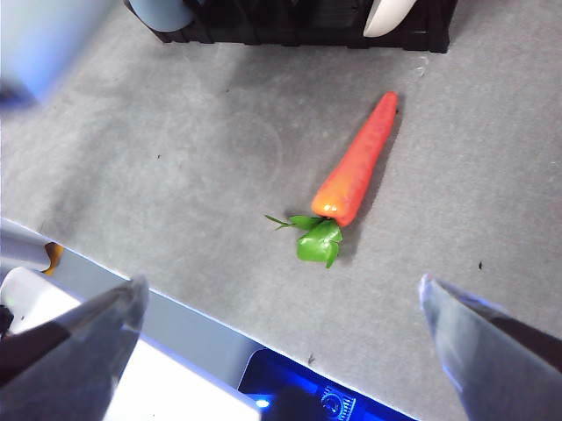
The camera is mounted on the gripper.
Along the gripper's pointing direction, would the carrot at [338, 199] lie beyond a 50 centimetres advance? no
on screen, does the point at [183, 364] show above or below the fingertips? below
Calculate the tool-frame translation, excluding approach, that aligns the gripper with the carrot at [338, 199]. right 4.5 centimetres; down 4.6 centimetres
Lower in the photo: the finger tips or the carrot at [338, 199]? the finger tips
